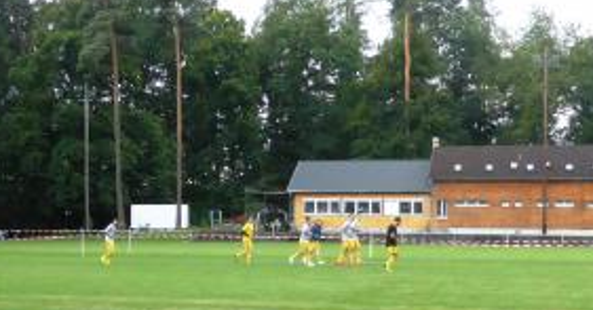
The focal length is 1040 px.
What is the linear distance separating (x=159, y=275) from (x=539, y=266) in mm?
13242

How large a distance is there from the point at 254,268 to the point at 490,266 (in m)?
7.77

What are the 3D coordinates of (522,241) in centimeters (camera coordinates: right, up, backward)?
(1300, -504, -6223)

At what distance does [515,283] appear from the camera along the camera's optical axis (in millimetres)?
25950

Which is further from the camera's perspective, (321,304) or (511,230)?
(511,230)

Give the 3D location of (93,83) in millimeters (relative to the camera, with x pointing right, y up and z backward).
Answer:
(-15388, 5483, -77771)

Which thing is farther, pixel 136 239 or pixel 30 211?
pixel 30 211

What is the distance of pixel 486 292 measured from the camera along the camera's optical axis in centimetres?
2303

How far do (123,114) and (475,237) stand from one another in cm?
2864

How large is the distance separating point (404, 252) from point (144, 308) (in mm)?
30434

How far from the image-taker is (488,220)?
250 feet

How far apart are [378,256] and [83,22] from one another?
42.8 meters

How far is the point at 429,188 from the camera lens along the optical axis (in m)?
77.3

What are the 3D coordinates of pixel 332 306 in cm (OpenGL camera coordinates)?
(64, -278, -1911)

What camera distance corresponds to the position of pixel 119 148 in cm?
7486

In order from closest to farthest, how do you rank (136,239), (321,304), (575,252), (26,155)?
(321,304), (575,252), (136,239), (26,155)

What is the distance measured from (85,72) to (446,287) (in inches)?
2190

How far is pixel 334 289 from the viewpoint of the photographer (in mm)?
23385

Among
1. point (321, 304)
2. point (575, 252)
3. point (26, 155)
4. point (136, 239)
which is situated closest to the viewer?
point (321, 304)

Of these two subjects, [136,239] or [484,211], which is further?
[484,211]

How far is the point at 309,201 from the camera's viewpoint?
3110 inches

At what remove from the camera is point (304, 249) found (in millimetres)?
35201

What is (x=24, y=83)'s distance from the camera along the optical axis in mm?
77423
